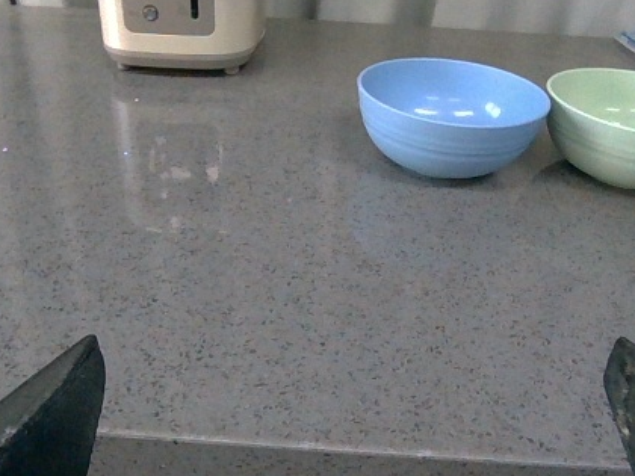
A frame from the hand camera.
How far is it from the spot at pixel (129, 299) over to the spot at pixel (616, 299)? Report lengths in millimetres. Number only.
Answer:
255
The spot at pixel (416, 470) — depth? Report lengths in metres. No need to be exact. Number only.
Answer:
0.24
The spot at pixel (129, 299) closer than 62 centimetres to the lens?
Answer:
Yes
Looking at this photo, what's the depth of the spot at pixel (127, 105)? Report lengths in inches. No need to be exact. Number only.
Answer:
20
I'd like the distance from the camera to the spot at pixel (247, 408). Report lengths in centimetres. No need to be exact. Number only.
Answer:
25
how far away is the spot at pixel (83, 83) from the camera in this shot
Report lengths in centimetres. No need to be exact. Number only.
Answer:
55
